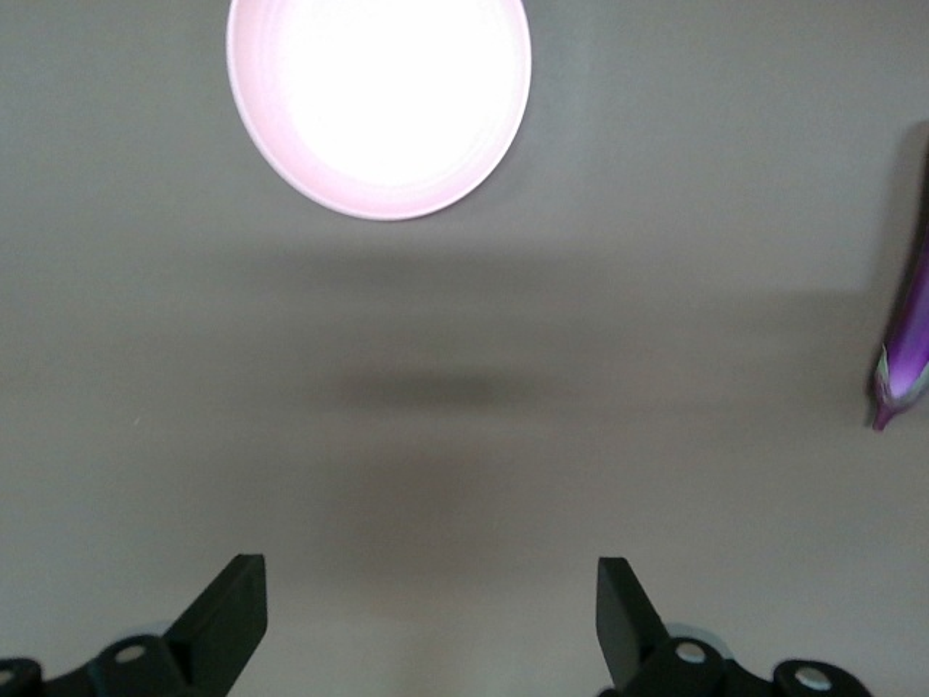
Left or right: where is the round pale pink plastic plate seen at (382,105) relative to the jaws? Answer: Left.
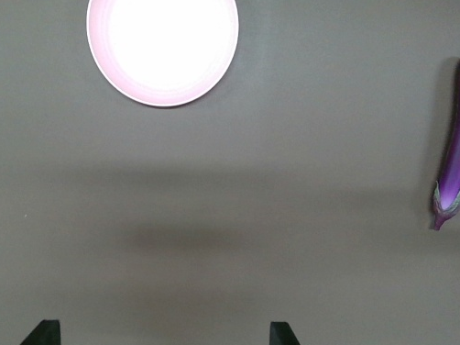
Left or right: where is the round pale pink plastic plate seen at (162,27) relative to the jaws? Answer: Left.
